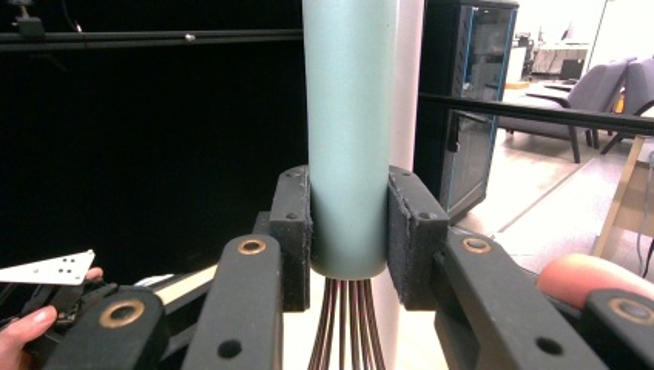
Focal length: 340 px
Query: What's the range from the camera to the whisk @ <352, 139>?
Result: 0.086 m.
Query: Which sits further from the lens, pixel <492, 281> or pixel <424, 335>?
Result: Pixel <424, 335>.
Query: what depth is pixel <33, 230> at
Result: 0.925 m.
Query: Please tell me the depth of pixel <337, 40> as seen from the camera.
Result: 0.080 m.
Query: Pixel <634, 19> or pixel <130, 238>, farther from camera?
Result: Pixel <634, 19>.
Query: Find the depth of pixel <23, 330>.
Result: 0.308 m.
Query: how far is pixel <492, 281> from the whisk @ <352, 139> in real life
Result: 0.045 m.
